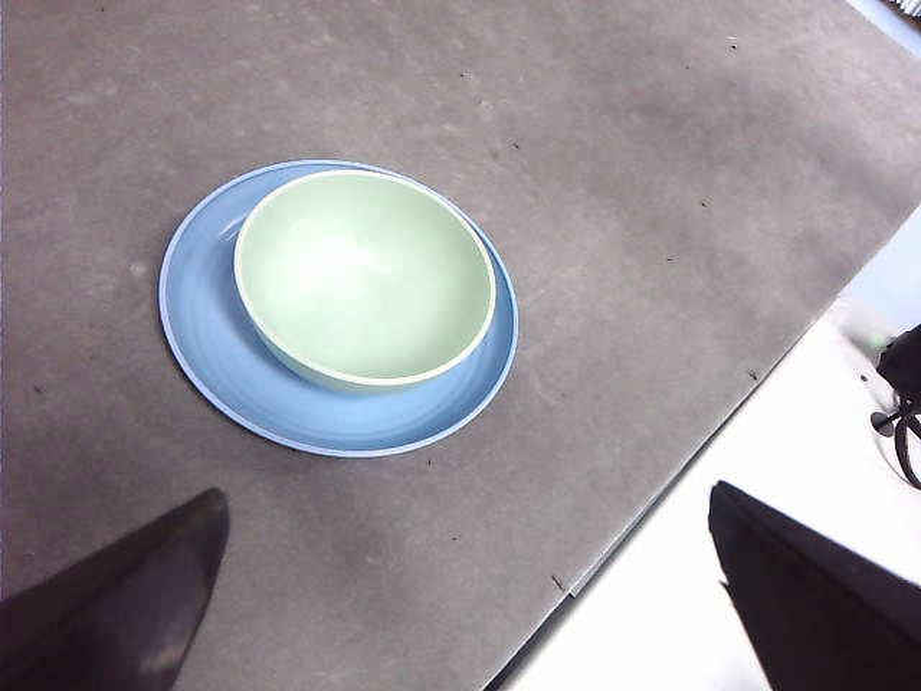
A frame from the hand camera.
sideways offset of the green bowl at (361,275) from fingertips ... 3 inches to the left
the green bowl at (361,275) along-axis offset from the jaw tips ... 11 inches
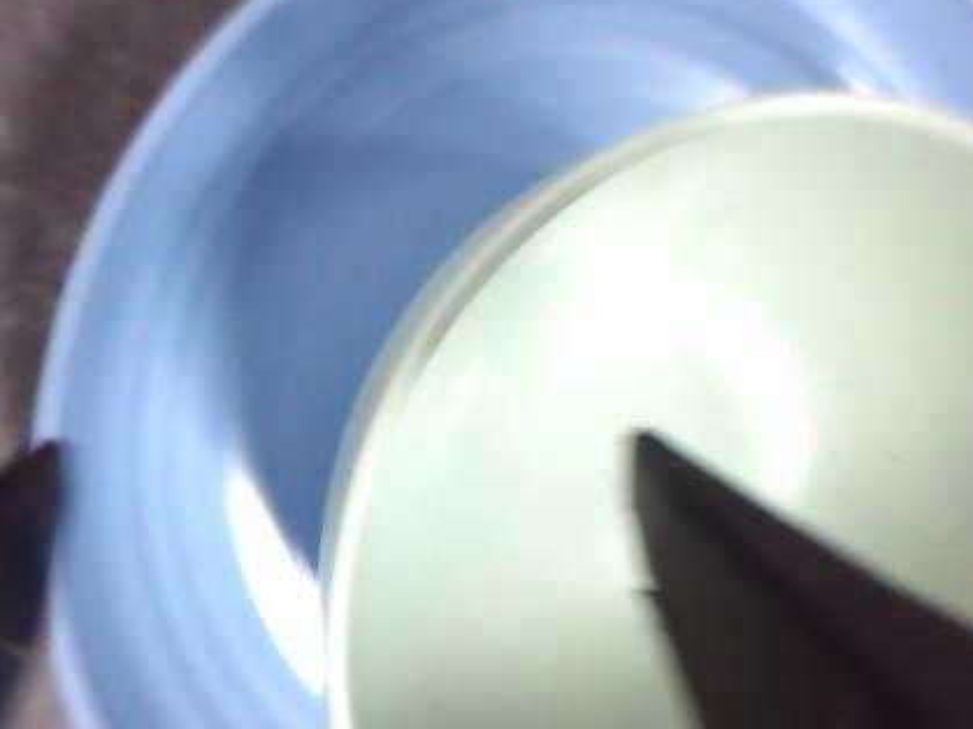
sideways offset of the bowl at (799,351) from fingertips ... 3 inches to the right
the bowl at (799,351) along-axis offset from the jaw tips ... 3 inches
